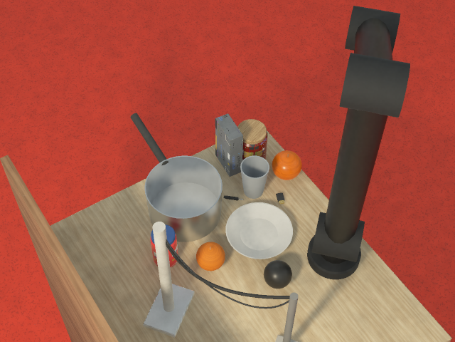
spatial distance the jar at (254, 138) to the pot at (182, 192): 0.25 m.
the plate at (259, 230) camera depth: 1.91 m.
camera depth of the surface at (350, 246): 1.74 m.
range the surface at (223, 283) to the plate at (259, 230): 0.18 m.
